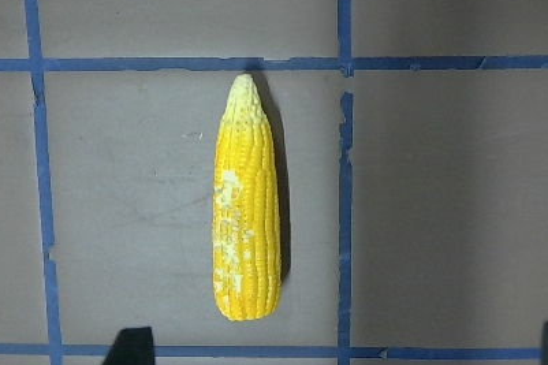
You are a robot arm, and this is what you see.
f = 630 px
Is the breadth of the corn smaller than 2.4 cm?
1: Yes
2: No
2
Give me a length estimate for the corn.
1: 4.3 cm
2: 2.1 cm
3: 18.3 cm
4: 8.9 cm
3
depth of the corn
1: 31.4 cm
2: 45.7 cm
3: 21.6 cm
4: 66.4 cm
2
